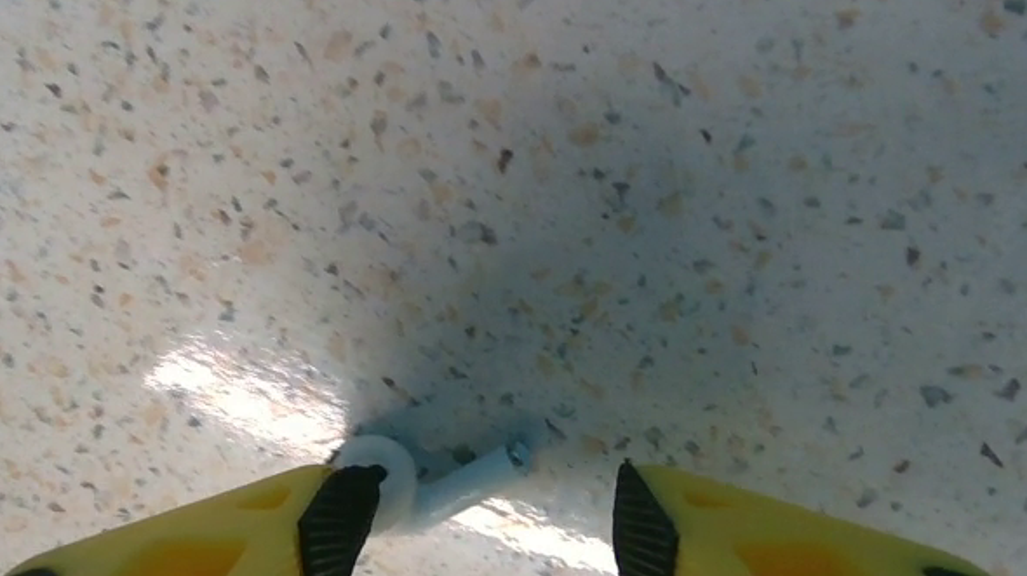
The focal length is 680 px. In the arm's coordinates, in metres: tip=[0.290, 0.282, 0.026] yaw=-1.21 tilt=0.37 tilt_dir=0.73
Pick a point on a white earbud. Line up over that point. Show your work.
White earbud: pixel (456, 477)
Spot straight below the gripper: (496, 449)
Gap right in the picture ≈ -0.006 m
Gap up in the picture ≈ -0.005 m
Picture right, in the arm's axes = (cos(yaw), sin(yaw)) = (cos(-1.21), sin(-1.21)) = (0.353, -0.936)
Picture up, in the arm's axes = (-sin(yaw), cos(yaw)) = (0.936, 0.353)
Move = gap right * picture right + gap up * picture up = -0.006 * (0.353, -0.936) + (-0.005) * (0.936, 0.353) = (-0.007, 0.004) m
Goal = tip + move = (0.290, 0.282) + (-0.007, 0.004) = (0.283, 0.286) m
Length of the move = sqrt((-0.007)^2 + 0.004^2) = 0.008 m
Lined up before the move (within 0.02 m)? 0.008 < 0.02, so yes
